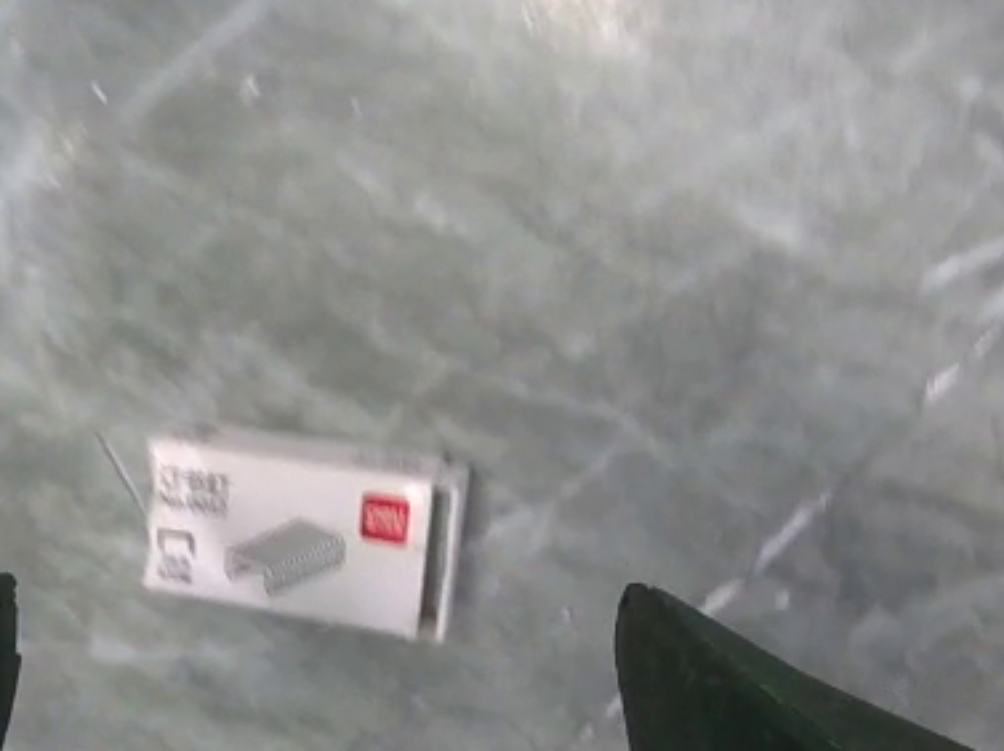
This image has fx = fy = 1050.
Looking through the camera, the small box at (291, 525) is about 7.5 in away.
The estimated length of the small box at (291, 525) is 2.2 in.
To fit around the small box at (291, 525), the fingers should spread 1.3 in.
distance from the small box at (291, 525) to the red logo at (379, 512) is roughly 0.7 in
